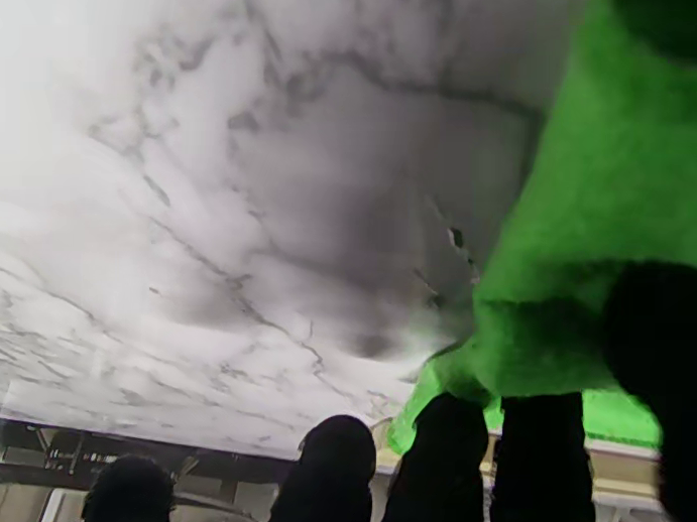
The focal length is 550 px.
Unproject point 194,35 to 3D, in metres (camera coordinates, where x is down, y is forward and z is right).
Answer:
(-0.027, 0.069, -0.019)

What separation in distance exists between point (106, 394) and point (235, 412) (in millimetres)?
70

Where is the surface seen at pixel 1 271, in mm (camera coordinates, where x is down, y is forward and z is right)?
(3, 156, -93)

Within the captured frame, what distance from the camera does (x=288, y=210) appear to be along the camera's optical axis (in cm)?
10.4

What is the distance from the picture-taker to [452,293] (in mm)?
130

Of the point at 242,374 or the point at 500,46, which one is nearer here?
the point at 500,46

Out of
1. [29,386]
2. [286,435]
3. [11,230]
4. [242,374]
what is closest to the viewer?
[11,230]

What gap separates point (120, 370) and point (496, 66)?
235mm

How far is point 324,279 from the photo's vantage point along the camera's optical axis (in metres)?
0.132

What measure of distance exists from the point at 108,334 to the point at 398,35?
0.172 meters

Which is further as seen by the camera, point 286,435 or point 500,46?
point 286,435

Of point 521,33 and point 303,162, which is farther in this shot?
point 303,162

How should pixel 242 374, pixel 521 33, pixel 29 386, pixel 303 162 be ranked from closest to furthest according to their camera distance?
1. pixel 521 33
2. pixel 303 162
3. pixel 242 374
4. pixel 29 386

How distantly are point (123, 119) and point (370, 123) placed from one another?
0.038 metres

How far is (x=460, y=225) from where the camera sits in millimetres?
99

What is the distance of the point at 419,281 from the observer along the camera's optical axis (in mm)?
126

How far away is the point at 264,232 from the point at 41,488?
1.604ft

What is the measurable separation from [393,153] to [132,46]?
1.48 inches

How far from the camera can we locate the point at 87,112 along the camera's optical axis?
0.086 m

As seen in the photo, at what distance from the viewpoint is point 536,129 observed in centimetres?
6.9

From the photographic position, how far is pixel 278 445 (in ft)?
1.429

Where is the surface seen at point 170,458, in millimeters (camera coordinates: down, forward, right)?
(182, 519, -161)

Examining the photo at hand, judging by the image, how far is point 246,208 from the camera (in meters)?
0.106
